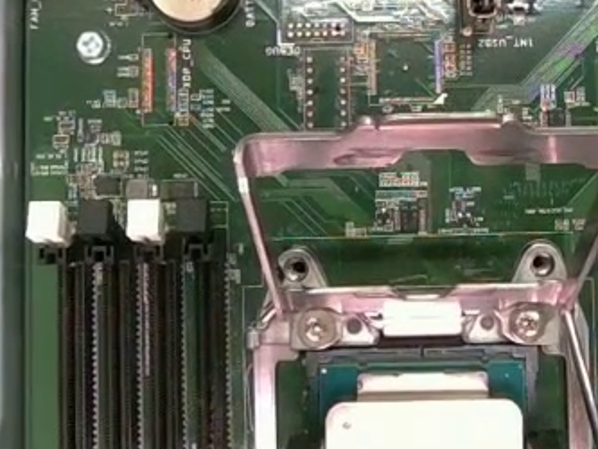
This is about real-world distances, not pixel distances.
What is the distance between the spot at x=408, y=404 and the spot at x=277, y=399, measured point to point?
3.0cm

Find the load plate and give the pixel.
x=430, y=178

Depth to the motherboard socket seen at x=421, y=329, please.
15.6cm

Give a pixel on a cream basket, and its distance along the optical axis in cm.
cream basket not found

